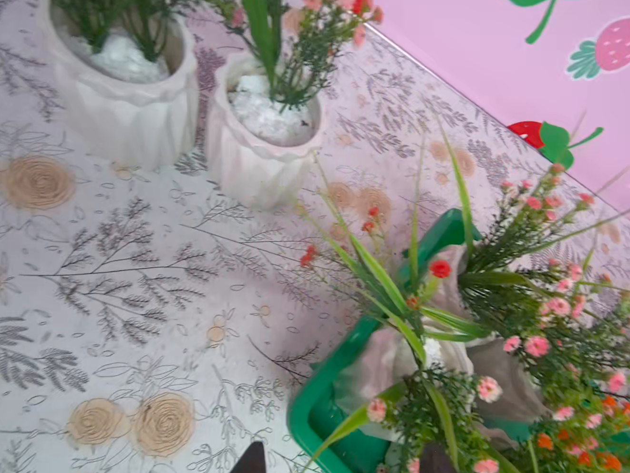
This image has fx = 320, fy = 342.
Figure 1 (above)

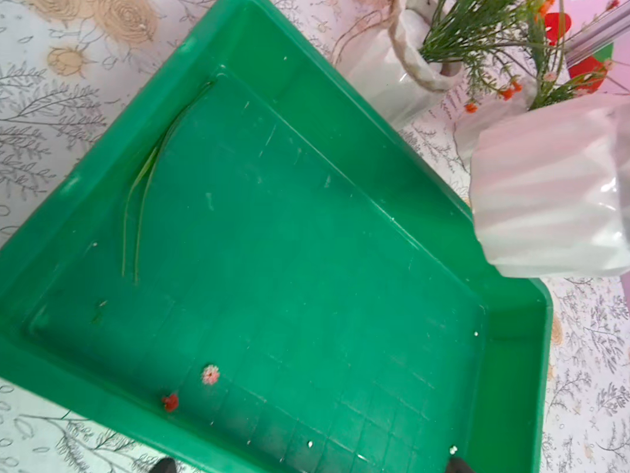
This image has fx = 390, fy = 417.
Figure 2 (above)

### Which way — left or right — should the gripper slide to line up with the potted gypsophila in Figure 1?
Left.

